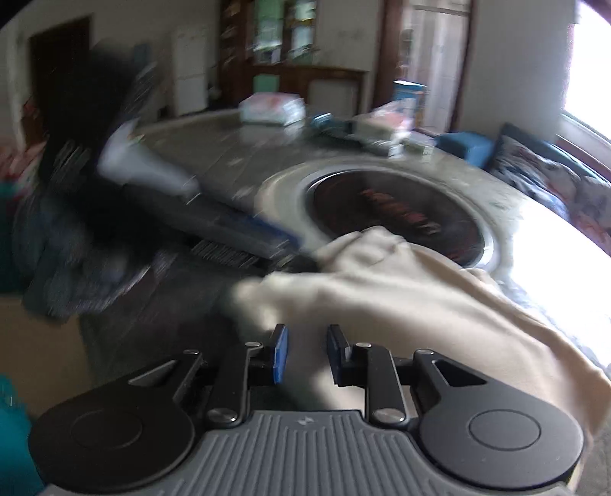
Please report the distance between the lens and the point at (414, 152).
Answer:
0.521 meters from the camera.
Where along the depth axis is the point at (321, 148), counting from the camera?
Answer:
That's 0.476 meters.
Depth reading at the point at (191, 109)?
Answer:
Estimated at 3.568 meters.
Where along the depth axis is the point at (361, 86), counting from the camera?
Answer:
It's roughly 2.251 meters from the lens.
